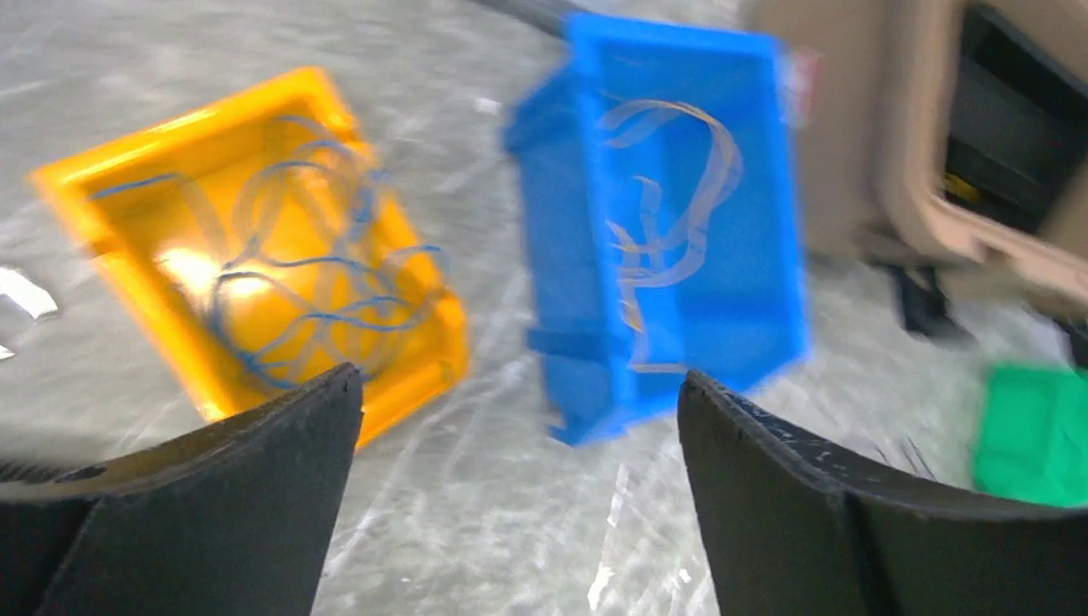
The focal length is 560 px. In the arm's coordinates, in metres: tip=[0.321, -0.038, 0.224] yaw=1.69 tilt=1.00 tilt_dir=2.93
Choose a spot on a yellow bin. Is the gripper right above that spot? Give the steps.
Yellow bin: pixel (137, 227)
Spot straight below the gripper: (374, 347)
Error right in the image ≈ -0.122 m
Error up in the image ≈ 0.062 m
Image right, in the arm's axes = (cos(yaw), sin(yaw)) = (cos(1.69), sin(1.69)) = (-0.119, 0.993)
Image up, in the arm's axes = (-sin(yaw), cos(yaw)) = (-0.993, -0.119)
Move = error right · image right + error up · image up = -0.122 · (-0.119, 0.993) + 0.062 · (-0.993, -0.119) = (-0.047, -0.129) m
Target = tip + move = (0.321, -0.038) + (-0.047, -0.129) = (0.274, -0.167) m
Length of the move = √((-0.047)² + (-0.129)²) = 0.137 m
Lined up (within 0.02 m)? 0.137 ≥ 0.02, so no
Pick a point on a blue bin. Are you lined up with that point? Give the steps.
Blue bin: pixel (647, 135)
Spot straight below the gripper: (374, 347)
Error right in the image ≈ 0.201 m
Error up in the image ≈ 0.164 m
Image right, in the arm's axes = (cos(yaw), sin(yaw)) = (cos(1.69), sin(1.69)) = (-0.119, 0.993)
Image up, in the arm's axes = (-sin(yaw), cos(yaw)) = (-0.993, -0.119)
Move = error right · image right + error up · image up = 0.201 · (-0.119, 0.993) + 0.164 · (-0.993, -0.119) = (-0.187, 0.180) m
Target = tip + move = (0.321, -0.038) + (-0.187, 0.180) = (0.134, 0.142) m
Length of the move = √((-0.187)² + 0.180²) = 0.260 m
Lined up (within 0.02 m)? 0.260 ≥ 0.02, so no
